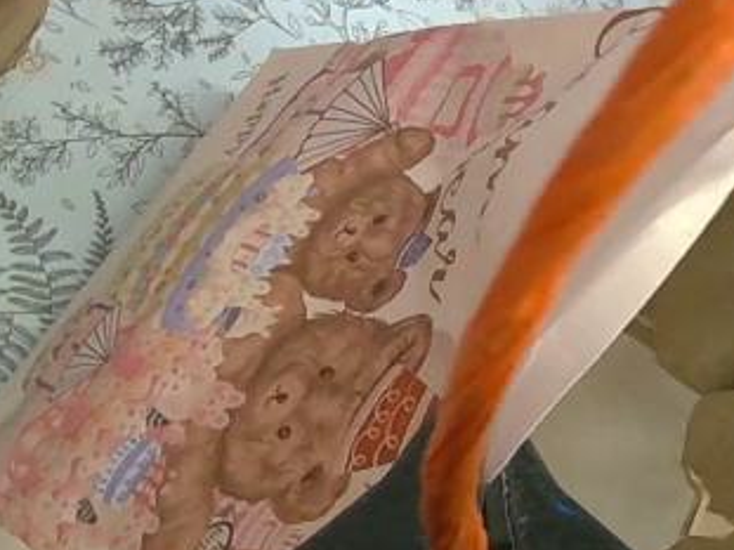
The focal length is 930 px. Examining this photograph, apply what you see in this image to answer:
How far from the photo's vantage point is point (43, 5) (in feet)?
0.967

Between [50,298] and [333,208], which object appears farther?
[50,298]

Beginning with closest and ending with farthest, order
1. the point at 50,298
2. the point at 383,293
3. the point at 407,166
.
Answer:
1. the point at 383,293
2. the point at 407,166
3. the point at 50,298

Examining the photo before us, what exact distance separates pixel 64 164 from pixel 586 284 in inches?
11.10

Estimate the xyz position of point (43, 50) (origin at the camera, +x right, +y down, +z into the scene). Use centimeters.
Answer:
(-11.8, -8.3, 36.3)

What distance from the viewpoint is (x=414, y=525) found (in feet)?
0.304

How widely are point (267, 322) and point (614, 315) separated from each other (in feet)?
0.381

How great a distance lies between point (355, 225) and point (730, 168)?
0.112 metres

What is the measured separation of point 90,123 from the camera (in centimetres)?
36.9

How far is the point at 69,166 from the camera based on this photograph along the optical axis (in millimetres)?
363

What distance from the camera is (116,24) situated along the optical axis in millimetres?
380

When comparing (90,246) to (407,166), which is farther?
(90,246)

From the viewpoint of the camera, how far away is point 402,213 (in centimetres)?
21.2

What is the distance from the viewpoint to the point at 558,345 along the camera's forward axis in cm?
12.0

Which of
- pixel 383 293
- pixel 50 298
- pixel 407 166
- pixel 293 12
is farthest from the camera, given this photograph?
pixel 293 12

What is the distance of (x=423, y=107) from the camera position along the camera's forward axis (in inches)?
9.15

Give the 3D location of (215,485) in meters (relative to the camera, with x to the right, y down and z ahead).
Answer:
(-0.032, 0.045, 0.200)

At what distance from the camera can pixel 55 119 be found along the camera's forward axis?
36.2 centimetres

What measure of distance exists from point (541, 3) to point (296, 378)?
0.384 m

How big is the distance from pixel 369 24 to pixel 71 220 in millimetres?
174

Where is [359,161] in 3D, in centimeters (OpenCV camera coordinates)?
(-0.1, -2.8, 23.7)
